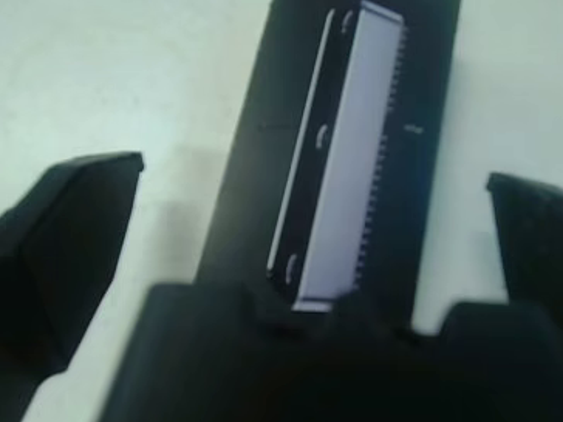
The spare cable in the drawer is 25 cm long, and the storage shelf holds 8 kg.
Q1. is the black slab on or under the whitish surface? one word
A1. On

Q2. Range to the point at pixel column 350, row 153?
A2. 11.8 centimetres

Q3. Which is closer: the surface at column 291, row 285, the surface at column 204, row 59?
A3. The surface at column 291, row 285

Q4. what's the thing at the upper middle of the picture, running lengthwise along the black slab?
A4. It's a long narrow part with a pale silvery strip that has a row of small teeth down its right edge.

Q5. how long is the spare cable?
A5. The spare cable is 25 cm long.

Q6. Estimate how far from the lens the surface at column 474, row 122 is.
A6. 15.1 centimetres

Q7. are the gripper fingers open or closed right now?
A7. They're open, with a wide gap between them.

